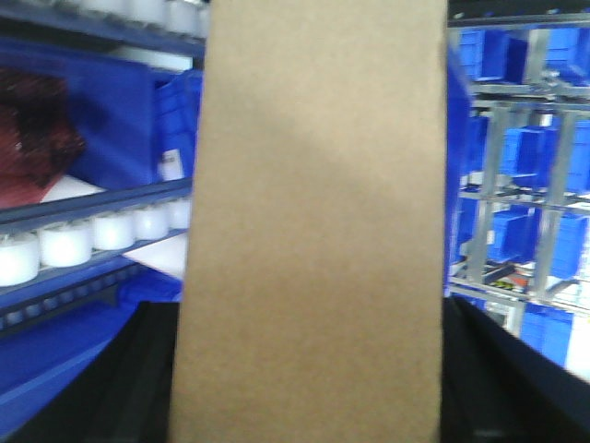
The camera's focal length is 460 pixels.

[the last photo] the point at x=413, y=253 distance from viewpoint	89 millimetres
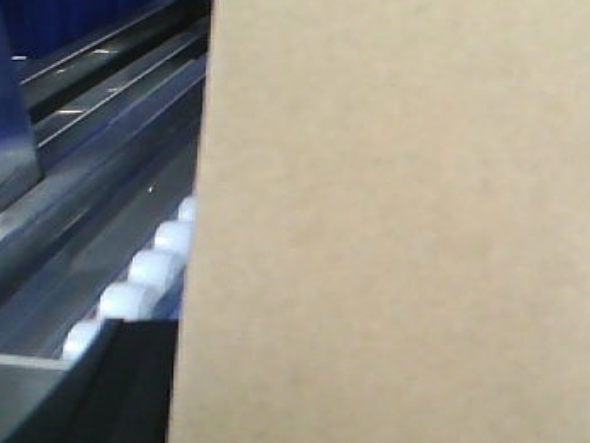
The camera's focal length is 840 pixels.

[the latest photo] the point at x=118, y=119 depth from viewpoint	632 millimetres
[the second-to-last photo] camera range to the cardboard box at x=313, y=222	90 millimetres
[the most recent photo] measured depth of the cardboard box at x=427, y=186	85 millimetres
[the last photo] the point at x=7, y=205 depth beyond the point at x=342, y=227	421 millimetres
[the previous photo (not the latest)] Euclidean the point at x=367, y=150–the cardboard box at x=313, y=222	18 millimetres
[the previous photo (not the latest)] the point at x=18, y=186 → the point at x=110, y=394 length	748 millimetres
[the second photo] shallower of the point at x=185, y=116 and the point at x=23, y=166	the point at x=23, y=166
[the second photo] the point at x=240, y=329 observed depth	89 millimetres
